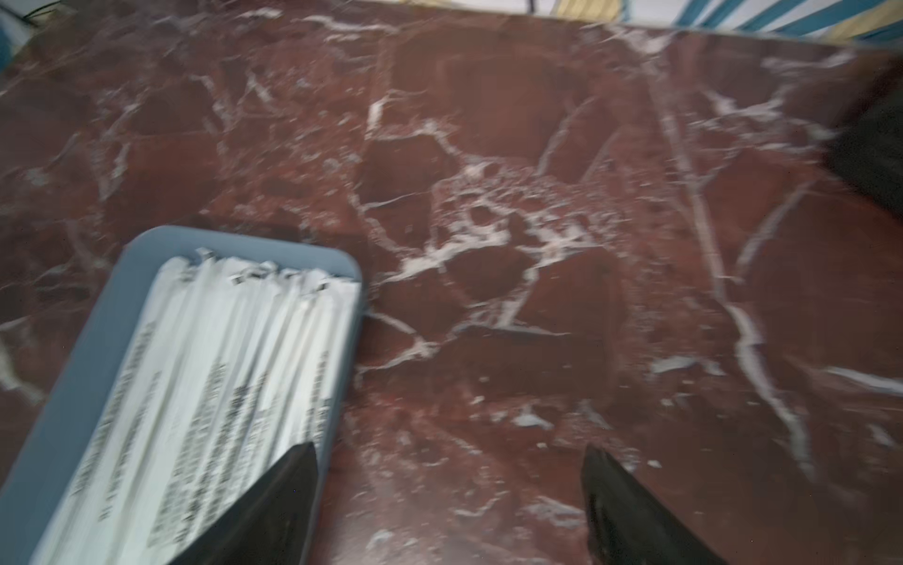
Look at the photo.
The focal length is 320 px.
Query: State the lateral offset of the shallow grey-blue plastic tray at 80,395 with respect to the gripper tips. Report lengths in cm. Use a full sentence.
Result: The side-to-side move that centers the gripper on the shallow grey-blue plastic tray at 80,395 is 27.2 cm left.
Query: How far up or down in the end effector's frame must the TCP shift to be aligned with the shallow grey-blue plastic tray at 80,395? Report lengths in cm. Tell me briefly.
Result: The gripper should go 8.9 cm down.
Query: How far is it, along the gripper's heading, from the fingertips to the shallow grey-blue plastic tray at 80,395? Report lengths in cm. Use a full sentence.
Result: The remaining forward travel before the fingers are even with the shallow grey-blue plastic tray at 80,395 is 10.9 cm.
